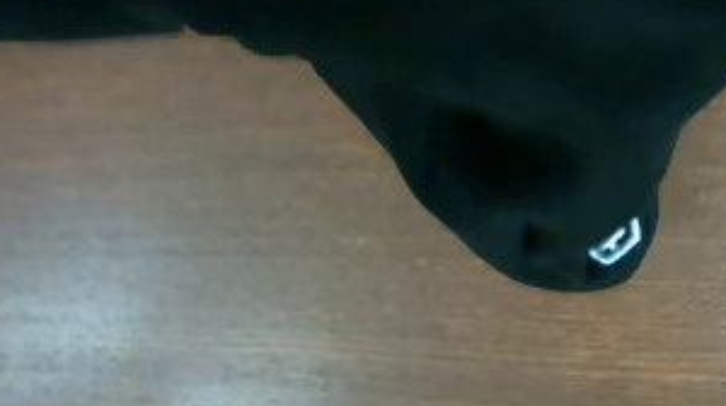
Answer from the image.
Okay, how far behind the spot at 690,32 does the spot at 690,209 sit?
3.7cm.

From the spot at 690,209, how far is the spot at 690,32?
5.6cm.

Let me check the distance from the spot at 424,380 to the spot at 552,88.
11.5cm.

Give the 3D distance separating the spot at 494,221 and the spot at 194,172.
11.4cm.

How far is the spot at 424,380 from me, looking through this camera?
24.9cm.

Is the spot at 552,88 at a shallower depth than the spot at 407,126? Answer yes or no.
Yes.

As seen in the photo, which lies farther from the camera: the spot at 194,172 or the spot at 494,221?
The spot at 194,172.

